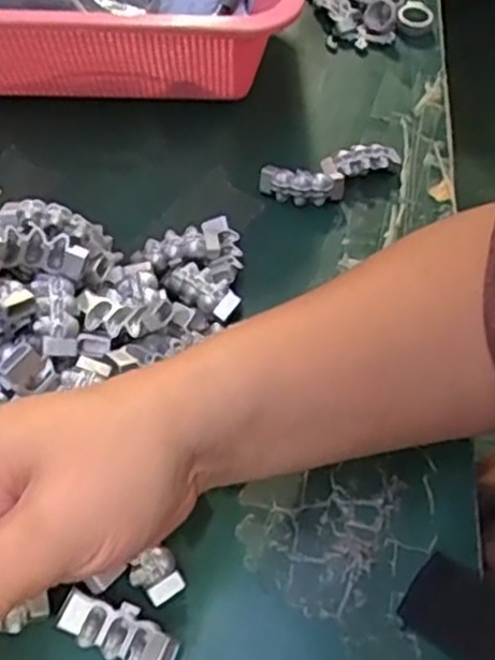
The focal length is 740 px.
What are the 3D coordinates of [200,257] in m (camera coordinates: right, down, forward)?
(-0.025, -0.039, 0.391)

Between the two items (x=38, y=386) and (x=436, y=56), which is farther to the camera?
(x=436, y=56)

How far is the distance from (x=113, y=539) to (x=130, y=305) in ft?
0.514

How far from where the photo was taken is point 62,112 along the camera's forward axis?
470 millimetres

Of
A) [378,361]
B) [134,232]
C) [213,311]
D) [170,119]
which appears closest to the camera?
[378,361]

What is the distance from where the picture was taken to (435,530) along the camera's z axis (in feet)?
1.084

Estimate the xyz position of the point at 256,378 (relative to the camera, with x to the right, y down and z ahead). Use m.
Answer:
(0.003, 0.017, 0.258)

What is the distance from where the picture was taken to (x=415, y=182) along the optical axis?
444 mm

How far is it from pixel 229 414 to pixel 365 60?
351 mm

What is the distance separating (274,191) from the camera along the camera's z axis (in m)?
0.429

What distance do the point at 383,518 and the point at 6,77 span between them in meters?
0.340

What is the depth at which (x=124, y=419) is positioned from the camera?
0.738 ft

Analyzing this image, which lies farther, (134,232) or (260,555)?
(134,232)

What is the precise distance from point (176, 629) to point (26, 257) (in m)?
0.172

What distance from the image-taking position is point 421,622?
12.15 inches

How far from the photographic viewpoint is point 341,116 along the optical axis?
489mm

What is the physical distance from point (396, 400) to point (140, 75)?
270 mm

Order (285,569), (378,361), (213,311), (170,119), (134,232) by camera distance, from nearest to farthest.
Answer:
1. (378,361)
2. (285,569)
3. (213,311)
4. (134,232)
5. (170,119)

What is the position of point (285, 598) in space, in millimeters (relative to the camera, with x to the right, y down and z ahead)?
(16, 111, 315)

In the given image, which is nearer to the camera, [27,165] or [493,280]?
[493,280]

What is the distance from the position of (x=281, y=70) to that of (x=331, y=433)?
0.991 feet

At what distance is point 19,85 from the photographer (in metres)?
0.459

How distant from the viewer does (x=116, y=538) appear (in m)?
0.217
